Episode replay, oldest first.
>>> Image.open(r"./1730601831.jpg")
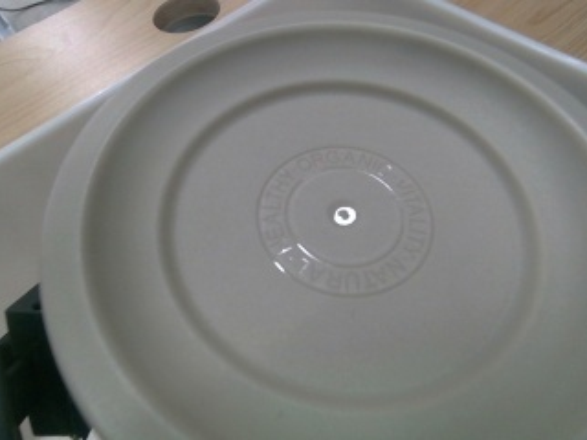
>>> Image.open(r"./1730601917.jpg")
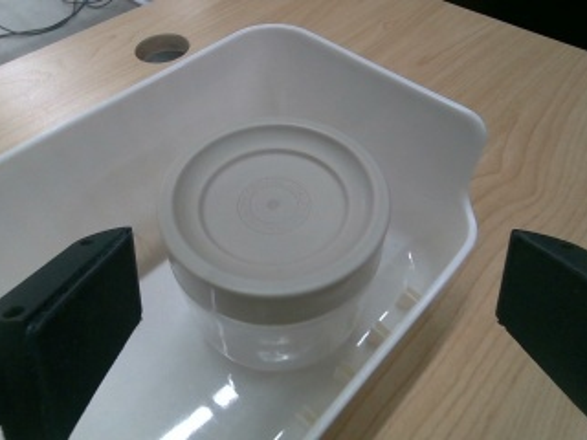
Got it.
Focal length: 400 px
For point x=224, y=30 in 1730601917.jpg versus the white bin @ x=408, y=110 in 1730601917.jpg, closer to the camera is the white bin @ x=408, y=110 in 1730601917.jpg.
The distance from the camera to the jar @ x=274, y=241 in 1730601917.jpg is 0.132 metres.
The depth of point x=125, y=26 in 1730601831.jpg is 0.285 metres.
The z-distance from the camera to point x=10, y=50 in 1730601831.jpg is 0.284 metres.
